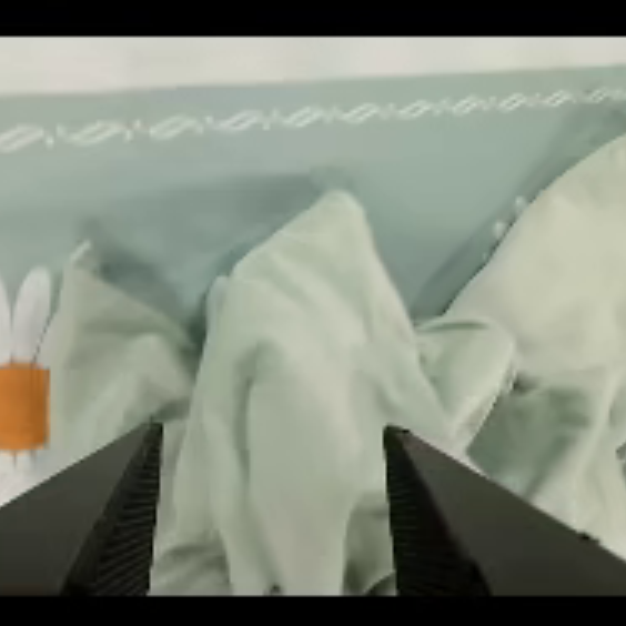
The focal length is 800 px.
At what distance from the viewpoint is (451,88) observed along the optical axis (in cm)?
44.3

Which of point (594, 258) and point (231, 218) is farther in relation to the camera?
point (594, 258)

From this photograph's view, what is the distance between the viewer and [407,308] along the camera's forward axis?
0.42 metres

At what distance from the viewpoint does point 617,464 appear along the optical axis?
495 mm

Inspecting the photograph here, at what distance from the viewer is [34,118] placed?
333mm

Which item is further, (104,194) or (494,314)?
(494,314)

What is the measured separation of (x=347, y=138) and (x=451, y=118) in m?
0.07

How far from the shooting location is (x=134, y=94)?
35.5 centimetres

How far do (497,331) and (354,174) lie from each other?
0.398 ft

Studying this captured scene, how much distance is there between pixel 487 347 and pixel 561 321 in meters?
0.07

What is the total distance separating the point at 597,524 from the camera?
0.48m

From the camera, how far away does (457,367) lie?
0.43m

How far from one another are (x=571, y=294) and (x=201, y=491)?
0.849 feet

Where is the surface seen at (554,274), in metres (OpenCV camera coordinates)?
(0.143, -0.023, 0.480)

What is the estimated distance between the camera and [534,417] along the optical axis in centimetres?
46.7

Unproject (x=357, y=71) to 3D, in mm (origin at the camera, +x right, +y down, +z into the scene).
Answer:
(23, -124, 414)

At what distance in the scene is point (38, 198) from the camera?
0.33 m

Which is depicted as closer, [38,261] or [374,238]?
[38,261]

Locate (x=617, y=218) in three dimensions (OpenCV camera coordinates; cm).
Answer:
(19.0, -5.9, 50.8)

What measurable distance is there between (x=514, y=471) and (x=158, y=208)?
246 millimetres

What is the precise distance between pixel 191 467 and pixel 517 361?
205 mm
